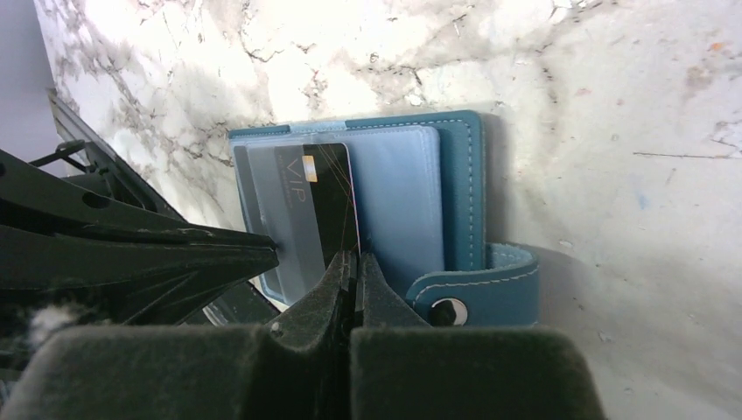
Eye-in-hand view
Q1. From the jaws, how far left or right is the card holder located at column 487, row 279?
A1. 38 millimetres right

